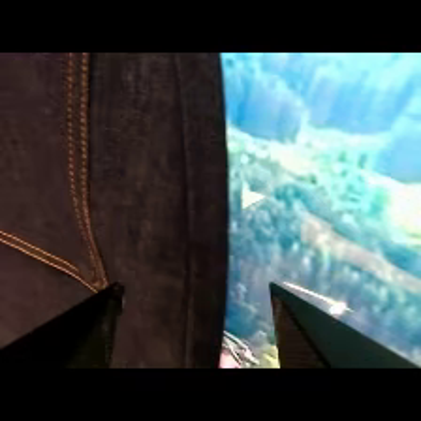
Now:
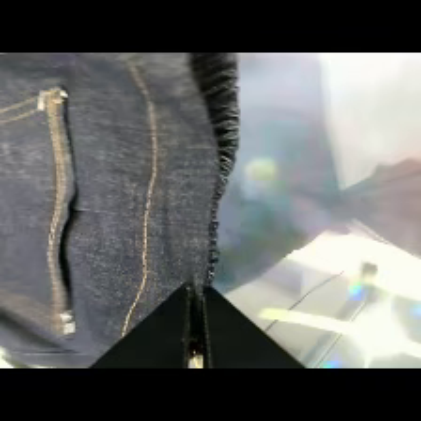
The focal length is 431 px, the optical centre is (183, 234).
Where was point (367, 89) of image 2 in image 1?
out of view
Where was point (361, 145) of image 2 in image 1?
out of view
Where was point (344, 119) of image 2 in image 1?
out of view
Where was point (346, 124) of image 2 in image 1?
out of view
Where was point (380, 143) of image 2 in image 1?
out of view
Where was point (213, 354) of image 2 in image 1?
on the gripper
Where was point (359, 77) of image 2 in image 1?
out of view
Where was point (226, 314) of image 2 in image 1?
on the gripper
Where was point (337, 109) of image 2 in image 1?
out of view
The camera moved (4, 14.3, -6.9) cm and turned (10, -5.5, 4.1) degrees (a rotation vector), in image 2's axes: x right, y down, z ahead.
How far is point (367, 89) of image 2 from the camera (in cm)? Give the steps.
Match in image 1: out of view, so can't triangulate
Depth ≈ 18.0 cm
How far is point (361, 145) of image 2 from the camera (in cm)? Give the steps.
Match in image 1: out of view, so can't triangulate
Depth ≈ 18.9 cm
